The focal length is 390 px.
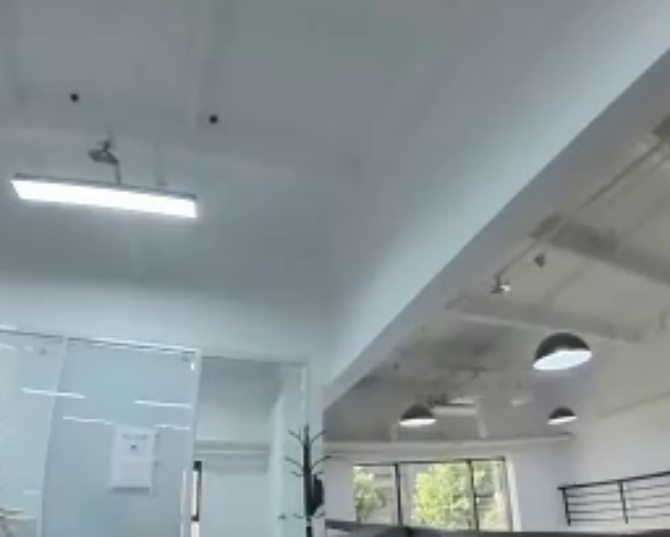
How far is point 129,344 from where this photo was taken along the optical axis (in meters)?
3.208

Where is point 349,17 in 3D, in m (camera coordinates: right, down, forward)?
(0.041, -1.607, 2.405)

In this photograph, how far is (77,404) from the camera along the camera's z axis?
2.845 meters

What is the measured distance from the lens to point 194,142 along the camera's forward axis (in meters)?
3.064

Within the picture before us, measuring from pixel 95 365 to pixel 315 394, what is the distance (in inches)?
73.60

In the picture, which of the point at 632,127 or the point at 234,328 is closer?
the point at 632,127

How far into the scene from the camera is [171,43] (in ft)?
8.372

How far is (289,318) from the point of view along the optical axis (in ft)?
12.296

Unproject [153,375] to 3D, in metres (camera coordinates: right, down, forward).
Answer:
(-1.527, 0.837, 3.145)

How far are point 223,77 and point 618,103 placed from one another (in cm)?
256.2

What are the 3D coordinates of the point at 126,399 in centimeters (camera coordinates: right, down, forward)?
(-170.6, 98.6, 298.4)

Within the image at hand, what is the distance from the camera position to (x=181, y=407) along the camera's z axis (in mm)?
3082

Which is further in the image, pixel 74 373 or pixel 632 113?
pixel 74 373

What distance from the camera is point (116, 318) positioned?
3.288 m

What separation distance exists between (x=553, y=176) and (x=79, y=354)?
11.566ft

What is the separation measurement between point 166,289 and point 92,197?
4.361 ft

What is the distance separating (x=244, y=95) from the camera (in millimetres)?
2906

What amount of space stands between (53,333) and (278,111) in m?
2.534

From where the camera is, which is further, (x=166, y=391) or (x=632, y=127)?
(x=166, y=391)

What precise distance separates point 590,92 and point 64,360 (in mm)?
3798

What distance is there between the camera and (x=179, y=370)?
3232 millimetres
